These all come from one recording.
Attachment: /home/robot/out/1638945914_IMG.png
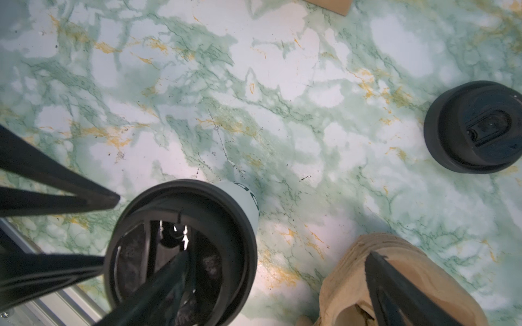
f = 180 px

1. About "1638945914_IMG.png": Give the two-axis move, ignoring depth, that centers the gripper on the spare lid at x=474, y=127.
19.9 centimeters to the right and 3.4 centimeters up
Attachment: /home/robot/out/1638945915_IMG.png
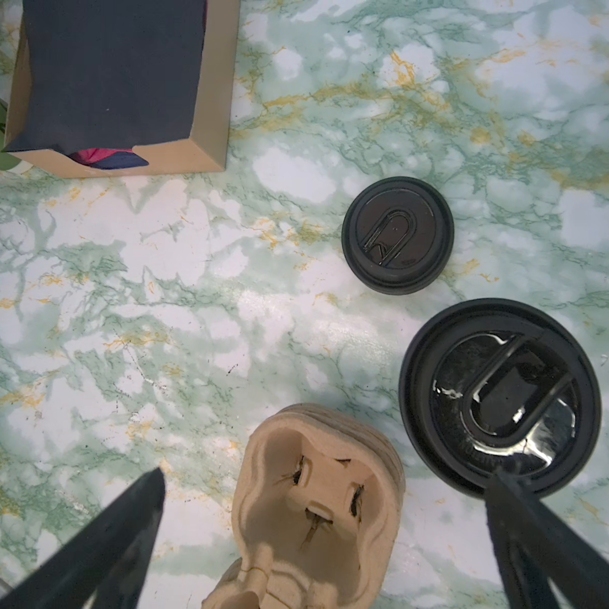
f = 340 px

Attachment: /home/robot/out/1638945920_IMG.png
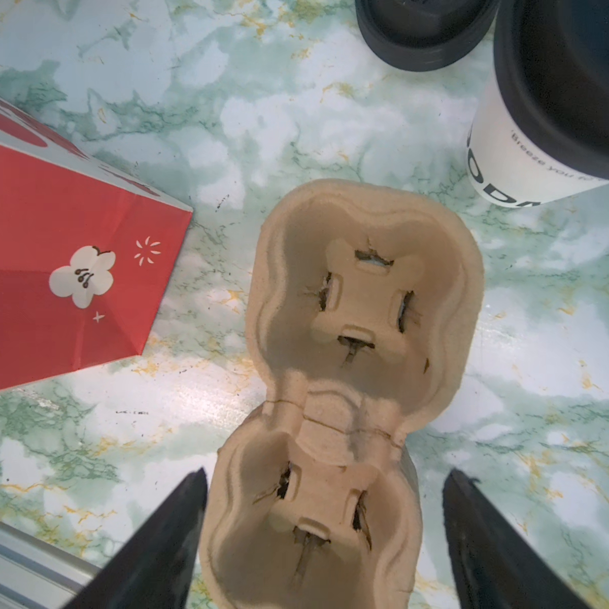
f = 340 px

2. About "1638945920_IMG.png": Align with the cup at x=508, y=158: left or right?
right
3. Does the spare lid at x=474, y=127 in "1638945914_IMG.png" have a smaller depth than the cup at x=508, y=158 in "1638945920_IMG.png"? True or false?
false
